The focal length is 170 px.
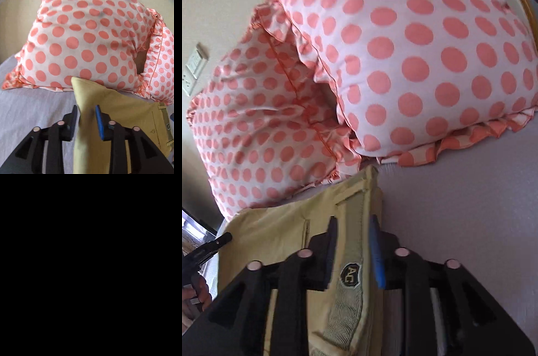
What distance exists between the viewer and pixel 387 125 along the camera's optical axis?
0.19 meters

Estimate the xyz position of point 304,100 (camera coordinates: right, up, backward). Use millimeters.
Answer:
(-115, 162, -316)

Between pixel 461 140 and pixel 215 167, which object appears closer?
pixel 461 140

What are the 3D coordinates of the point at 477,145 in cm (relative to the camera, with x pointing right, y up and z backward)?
(14.7, 4.0, -17.0)

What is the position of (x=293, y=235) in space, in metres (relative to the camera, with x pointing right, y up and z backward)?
(-0.086, -0.075, -0.200)

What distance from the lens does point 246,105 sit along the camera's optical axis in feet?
0.87

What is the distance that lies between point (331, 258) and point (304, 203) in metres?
0.14

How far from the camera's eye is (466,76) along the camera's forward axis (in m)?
0.13

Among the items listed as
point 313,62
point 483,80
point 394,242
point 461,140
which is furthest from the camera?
point 313,62

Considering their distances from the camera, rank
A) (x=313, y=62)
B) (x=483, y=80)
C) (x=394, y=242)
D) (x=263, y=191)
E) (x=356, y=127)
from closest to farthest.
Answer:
(x=394, y=242) → (x=483, y=80) → (x=356, y=127) → (x=313, y=62) → (x=263, y=191)

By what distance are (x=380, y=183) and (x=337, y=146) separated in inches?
4.40

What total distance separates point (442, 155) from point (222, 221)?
1.14 metres

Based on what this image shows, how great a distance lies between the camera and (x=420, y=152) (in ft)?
0.66

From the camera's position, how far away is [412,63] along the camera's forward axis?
0.449ft

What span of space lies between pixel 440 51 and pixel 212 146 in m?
0.50

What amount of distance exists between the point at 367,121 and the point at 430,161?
0.09 m

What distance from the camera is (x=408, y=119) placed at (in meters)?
0.18

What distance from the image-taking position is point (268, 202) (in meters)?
0.31

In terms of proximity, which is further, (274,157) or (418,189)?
(274,157)

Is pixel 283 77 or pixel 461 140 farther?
pixel 283 77

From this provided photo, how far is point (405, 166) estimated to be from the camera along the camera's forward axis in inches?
8.40

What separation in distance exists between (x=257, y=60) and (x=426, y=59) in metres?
0.30

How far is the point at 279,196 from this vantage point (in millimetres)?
302
